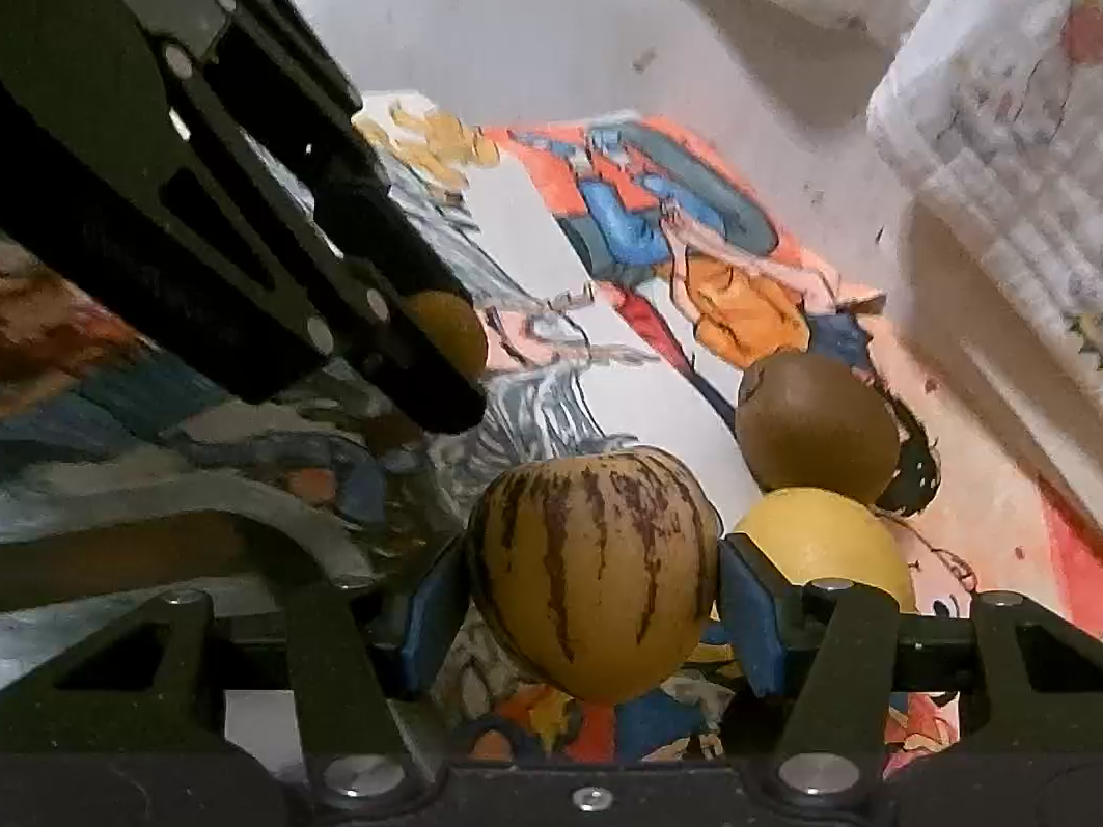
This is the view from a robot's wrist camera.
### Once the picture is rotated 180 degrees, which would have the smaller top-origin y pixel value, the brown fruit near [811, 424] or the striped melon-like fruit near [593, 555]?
The striped melon-like fruit

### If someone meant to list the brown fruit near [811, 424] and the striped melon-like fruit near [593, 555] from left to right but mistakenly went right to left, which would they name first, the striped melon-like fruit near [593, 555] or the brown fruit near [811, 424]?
The brown fruit

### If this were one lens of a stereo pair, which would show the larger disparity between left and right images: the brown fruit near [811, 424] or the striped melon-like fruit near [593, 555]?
The striped melon-like fruit

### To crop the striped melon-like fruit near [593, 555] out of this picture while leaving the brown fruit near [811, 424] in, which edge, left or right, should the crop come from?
Left

